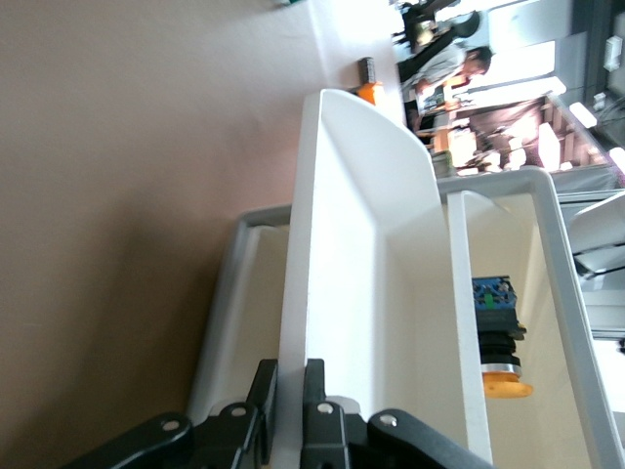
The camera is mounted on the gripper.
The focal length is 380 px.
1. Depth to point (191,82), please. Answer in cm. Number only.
34.7
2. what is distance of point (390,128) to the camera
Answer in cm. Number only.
26.0
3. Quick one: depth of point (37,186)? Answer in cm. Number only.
21.8
